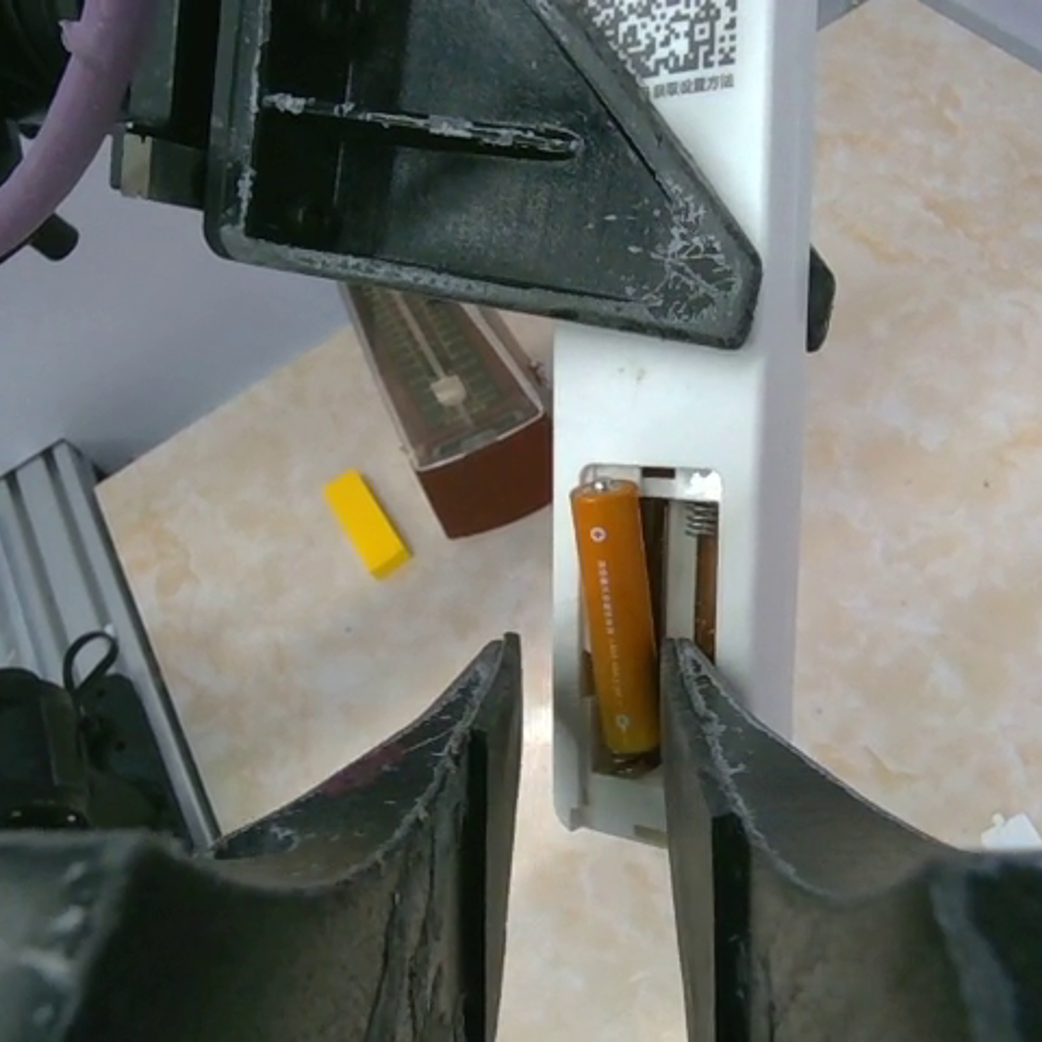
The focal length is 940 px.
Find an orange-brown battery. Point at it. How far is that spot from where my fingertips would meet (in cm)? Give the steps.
Where the fingertips would meet: at (591, 657), depth ≈ 14.9 cm
Orange-brown battery: at (606, 500), depth ≈ 13.7 cm
Forward = object depth - fingertip depth = 13.7 - 14.9 = -1.2 cm
Right of the fingertips ≈ 0.2 cm
Down from the fingertips ≈ -2.4 cm
Distance = √(forward² + right² + down²) = √((-1.2)² + 0.2² + (-2.4)²) = 2.7 cm
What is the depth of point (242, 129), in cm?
13.8
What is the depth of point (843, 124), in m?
0.66
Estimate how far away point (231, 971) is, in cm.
4.1
